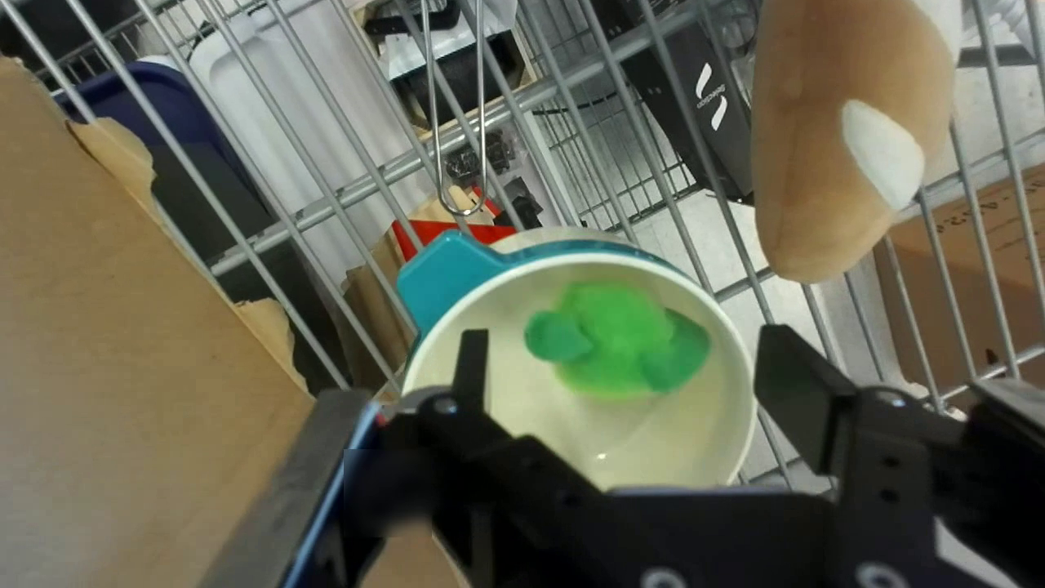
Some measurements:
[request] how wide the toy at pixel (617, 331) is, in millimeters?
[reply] approximately 54 millimeters
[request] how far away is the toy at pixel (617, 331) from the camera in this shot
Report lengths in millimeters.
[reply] approximately 211 millimeters
